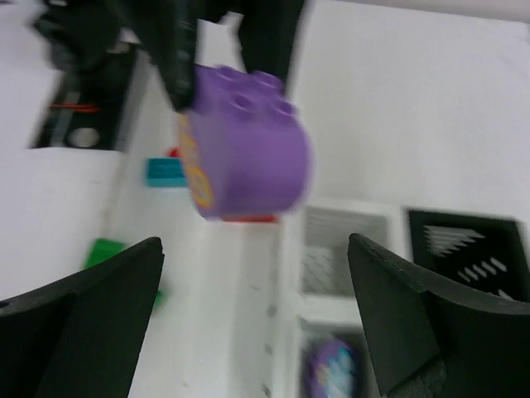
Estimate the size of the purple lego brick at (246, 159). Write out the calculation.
Actual span ≈ 5.1 cm
Endpoints: (246, 74), (246, 214)
Apparent span = 214 − 74 = 140 px
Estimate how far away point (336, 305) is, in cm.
24.5
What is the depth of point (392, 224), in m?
0.278
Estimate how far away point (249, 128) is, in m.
0.102
